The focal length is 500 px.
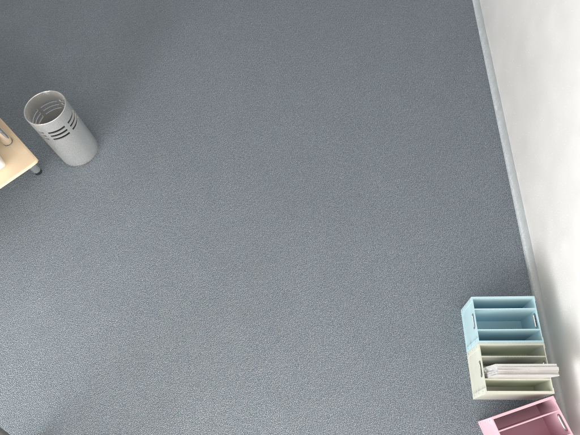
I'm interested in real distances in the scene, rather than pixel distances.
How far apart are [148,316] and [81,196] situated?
0.78 meters

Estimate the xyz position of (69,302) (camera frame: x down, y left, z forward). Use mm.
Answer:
(399, 1039, 2366)

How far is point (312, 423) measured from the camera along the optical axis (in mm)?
2041

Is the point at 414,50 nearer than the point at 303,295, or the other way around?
the point at 303,295

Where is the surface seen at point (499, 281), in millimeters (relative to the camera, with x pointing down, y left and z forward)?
(286, -934, 2235)

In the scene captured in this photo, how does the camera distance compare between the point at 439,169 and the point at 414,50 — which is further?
the point at 414,50

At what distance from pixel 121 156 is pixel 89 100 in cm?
47

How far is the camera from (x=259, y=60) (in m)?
2.94

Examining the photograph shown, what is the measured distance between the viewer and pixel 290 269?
234cm

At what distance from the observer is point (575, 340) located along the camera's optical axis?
188 cm

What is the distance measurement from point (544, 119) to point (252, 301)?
1.48 metres

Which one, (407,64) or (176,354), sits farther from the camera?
(407,64)

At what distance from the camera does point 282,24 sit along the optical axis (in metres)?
3.05

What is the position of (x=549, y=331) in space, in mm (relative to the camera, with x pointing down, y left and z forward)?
(476, -1082, 2093)

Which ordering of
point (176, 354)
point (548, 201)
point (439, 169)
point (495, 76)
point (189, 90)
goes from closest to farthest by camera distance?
point (548, 201)
point (176, 354)
point (439, 169)
point (495, 76)
point (189, 90)

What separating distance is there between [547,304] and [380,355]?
2.41ft

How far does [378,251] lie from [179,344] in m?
1.00

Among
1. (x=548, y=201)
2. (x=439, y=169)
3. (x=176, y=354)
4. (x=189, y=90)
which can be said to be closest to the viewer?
(x=548, y=201)

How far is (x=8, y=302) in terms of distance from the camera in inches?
94.2

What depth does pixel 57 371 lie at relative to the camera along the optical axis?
2.23 m

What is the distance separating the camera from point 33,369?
224 cm

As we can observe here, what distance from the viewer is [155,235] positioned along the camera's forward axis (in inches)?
97.8

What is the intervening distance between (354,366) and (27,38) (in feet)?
9.27
